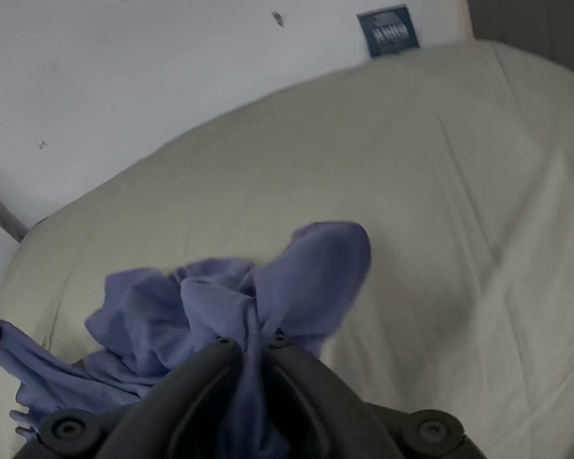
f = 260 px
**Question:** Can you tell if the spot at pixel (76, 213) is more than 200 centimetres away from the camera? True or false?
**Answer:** false

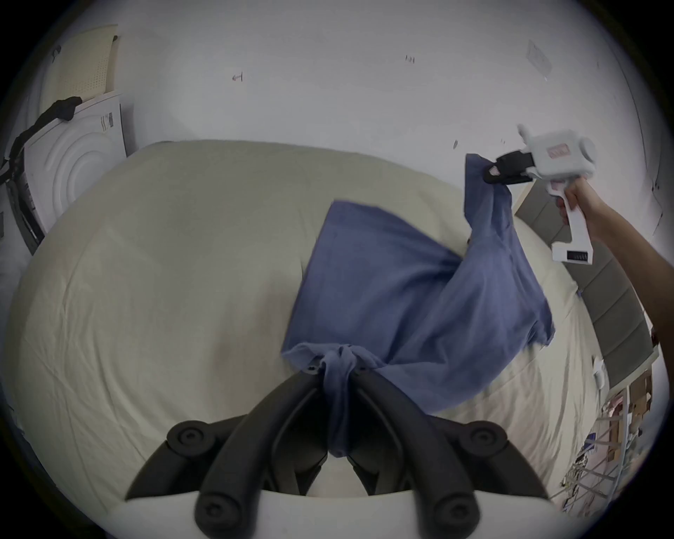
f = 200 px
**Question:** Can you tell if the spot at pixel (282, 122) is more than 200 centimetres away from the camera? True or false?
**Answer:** false

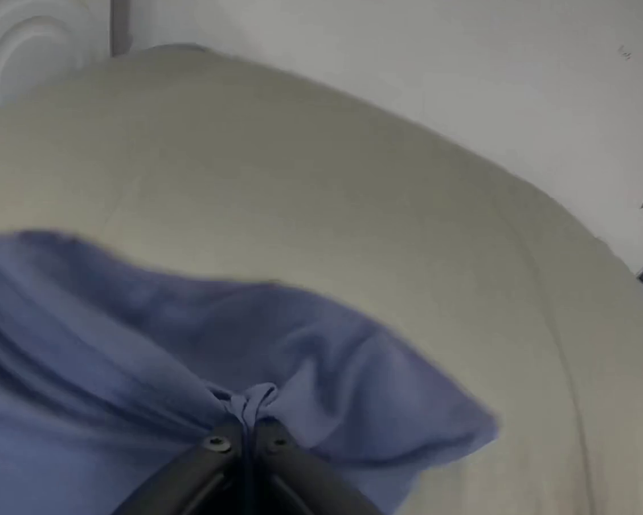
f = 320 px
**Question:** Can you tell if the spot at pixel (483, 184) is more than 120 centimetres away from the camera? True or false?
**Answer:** false

